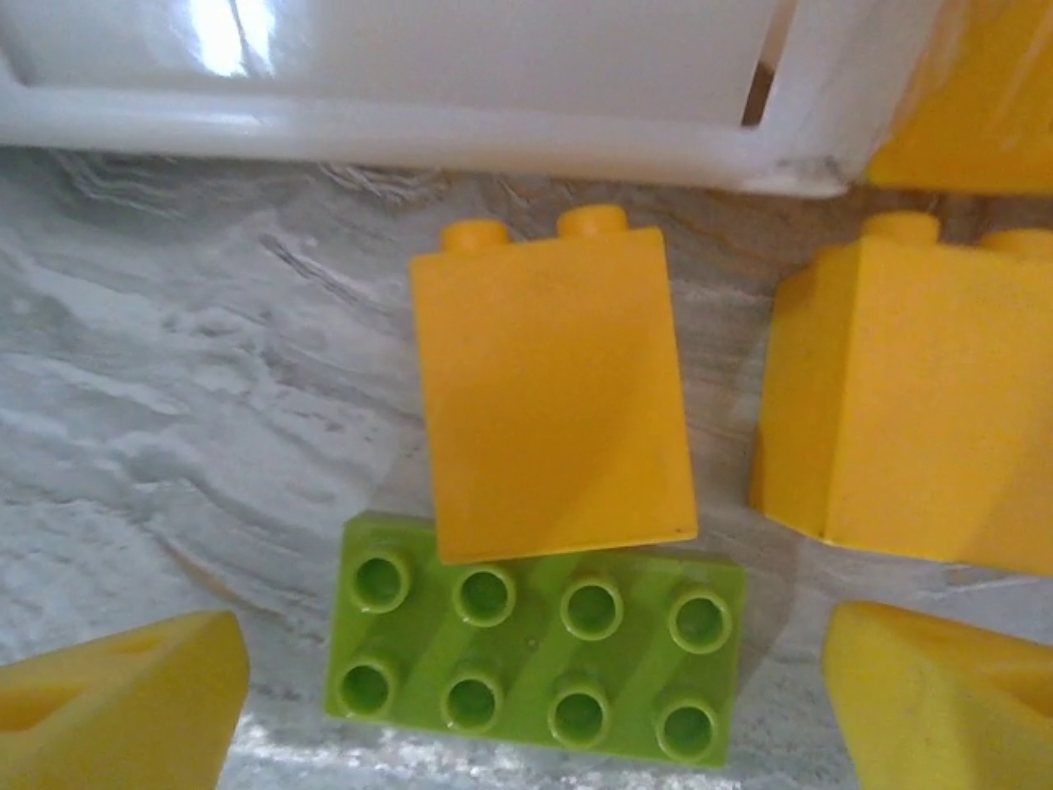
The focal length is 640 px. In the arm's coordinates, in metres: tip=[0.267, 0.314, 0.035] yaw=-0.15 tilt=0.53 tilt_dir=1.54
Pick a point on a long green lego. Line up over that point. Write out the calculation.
Long green lego: pixel (535, 659)
Spot straight below the gripper: (537, 630)
Error right in the image ~ 0.000 m
Error up in the image ~ -0.005 m
Image right, in the arm's axes = (cos(yaw), sin(yaw)) = (cos(-0.15), sin(-0.15)) = (0.989, -0.149)
Image up, in the arm's axes = (-sin(yaw), cos(yaw)) = (0.149, 0.989)
Move = error right * image right + error up * image up = 0.000 * (0.989, -0.149) + (-0.005) * (0.149, 0.989) = (-0.001, -0.005) m
Goal = tip + move = (0.267, 0.314) + (-0.001, -0.005) = (0.266, 0.309) m
Length of the move = sqrt((-0.001)**2 + (-0.005)**2) = 0.005 m
Lined up to begin with (within 0.02 m)? 0.005 < 0.02, so yes
